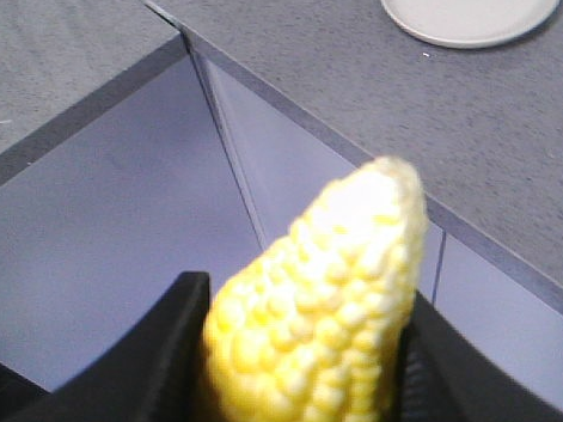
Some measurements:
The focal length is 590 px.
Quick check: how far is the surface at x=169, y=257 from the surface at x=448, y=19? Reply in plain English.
About 23.8 inches apart.

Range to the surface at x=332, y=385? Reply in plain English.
I'd estimate 3.9 inches.

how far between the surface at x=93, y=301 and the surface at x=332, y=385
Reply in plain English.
About 36.4 inches, straight-line.

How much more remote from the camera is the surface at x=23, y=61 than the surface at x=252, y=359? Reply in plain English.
About 24.7 inches further away.

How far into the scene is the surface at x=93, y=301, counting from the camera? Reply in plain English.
Depth: 38.0 inches.

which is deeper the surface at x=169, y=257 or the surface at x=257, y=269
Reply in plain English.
The surface at x=169, y=257, it's more distant.

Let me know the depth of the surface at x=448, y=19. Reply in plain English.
Approximately 25.5 inches.

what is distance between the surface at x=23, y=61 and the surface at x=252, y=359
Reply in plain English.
Estimated: 28.7 inches.

